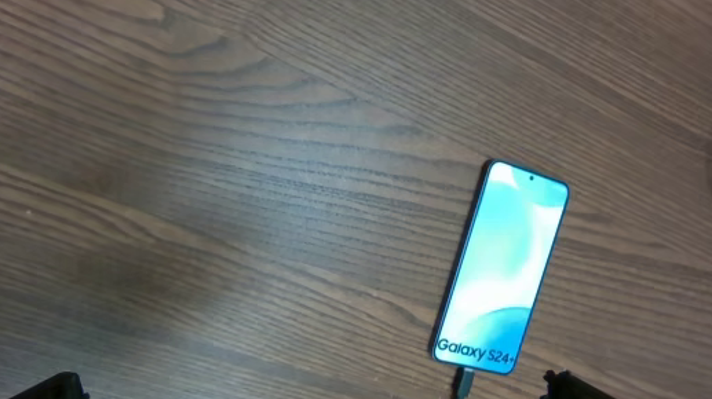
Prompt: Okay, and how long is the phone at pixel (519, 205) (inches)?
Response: 6 inches

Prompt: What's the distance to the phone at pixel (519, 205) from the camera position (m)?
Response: 0.34 metres

